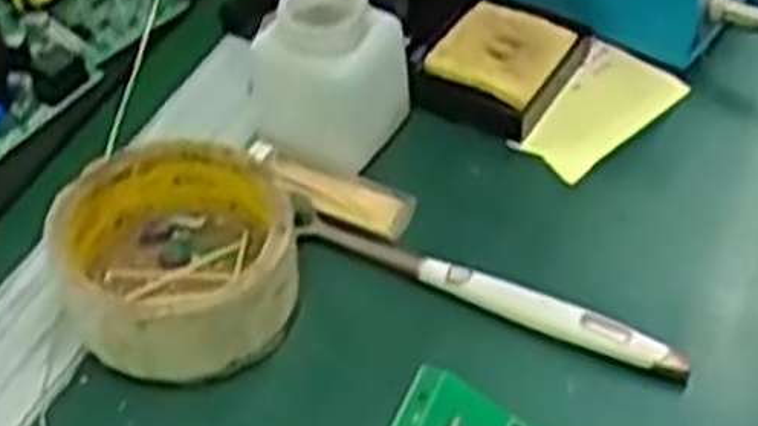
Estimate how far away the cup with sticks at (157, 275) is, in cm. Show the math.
Edges: (47, 256), (298, 256)
Actual size across the line of sight ≈ 9.3 cm
Apparent size = 298 - 47 = 251 px
Focal length ≈ 1200 px
Distance = focal length * actual size / apparent size = 1200 * 9.3 / 251 = 44.5 cm
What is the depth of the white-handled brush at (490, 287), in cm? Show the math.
Edges: (297, 225), (690, 367)
Actual size across the line of sight ≈ 16.2 cm
Apparent size = sqrt((690 - 297)^2 + (367 - 225)^2) = 418 px
Distance = focal length * actual size / apparent size = 1200 * 16.2 / 418 = 46.5 cm
